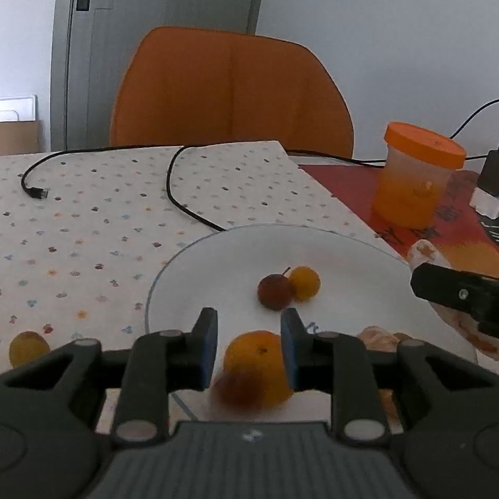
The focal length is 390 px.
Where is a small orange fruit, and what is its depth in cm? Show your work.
Location: (304, 283)
Endpoints: (300, 266), (310, 299)
Span in the image = √((310 − 300)² + (299 − 266)²) = 34 px
Actual span ≈ 2.5 cm
Depth = focal length × actual span ÷ span in the image = 390 × 2.5 ÷ 34 = 28.7 cm
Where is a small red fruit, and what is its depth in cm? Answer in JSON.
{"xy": [272, 292], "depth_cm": 26.8}
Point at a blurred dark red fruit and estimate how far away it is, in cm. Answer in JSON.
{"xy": [239, 391], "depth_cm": 18.8}
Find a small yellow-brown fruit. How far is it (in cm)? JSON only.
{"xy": [27, 346], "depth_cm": 18.3}
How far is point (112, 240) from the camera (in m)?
0.32
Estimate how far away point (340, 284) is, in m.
0.30
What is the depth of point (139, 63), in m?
0.60
